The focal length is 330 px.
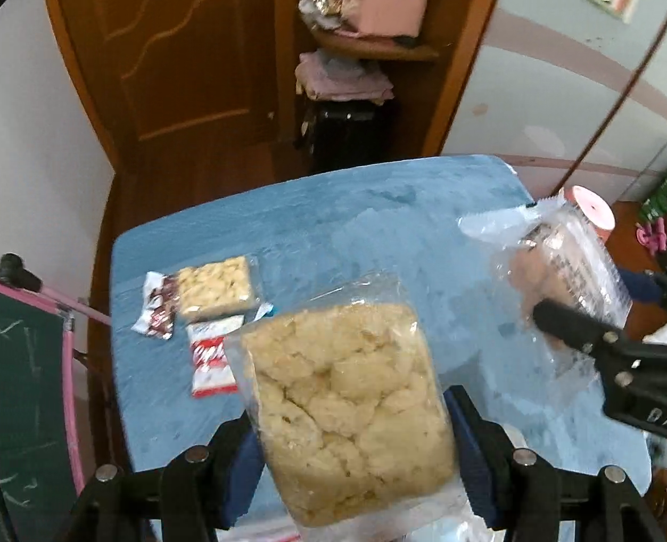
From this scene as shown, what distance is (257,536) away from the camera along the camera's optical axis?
8.91 inches

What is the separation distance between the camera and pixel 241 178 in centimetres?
138.4

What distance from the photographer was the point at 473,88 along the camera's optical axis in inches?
29.45

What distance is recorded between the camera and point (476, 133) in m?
0.909

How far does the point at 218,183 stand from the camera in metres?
1.368

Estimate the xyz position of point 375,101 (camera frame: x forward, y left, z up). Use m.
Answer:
(1.031, -0.135, 0.597)

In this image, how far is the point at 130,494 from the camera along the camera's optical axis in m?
0.059

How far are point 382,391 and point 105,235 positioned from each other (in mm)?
1487

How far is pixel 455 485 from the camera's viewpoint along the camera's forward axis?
85 millimetres

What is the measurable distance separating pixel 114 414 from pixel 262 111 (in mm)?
1371

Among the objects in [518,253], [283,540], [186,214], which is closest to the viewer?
[518,253]

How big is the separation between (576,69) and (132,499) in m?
1.228

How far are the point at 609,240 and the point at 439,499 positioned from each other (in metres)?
2.009

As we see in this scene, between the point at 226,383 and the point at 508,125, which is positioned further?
the point at 508,125

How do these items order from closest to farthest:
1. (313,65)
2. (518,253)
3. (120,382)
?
(518,253), (120,382), (313,65)

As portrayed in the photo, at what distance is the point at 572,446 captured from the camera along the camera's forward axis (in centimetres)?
28.5

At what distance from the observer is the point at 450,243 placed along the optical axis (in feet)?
1.390

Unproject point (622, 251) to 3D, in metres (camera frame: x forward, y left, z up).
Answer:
(1.345, -1.657, 0.180)

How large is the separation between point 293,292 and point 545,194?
1448 mm

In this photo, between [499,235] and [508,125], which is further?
[508,125]

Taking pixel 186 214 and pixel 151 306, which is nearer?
pixel 151 306

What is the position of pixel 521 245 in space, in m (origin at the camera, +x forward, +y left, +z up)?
(0.148, -0.096, 0.015)

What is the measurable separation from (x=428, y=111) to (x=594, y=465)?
91.7 cm
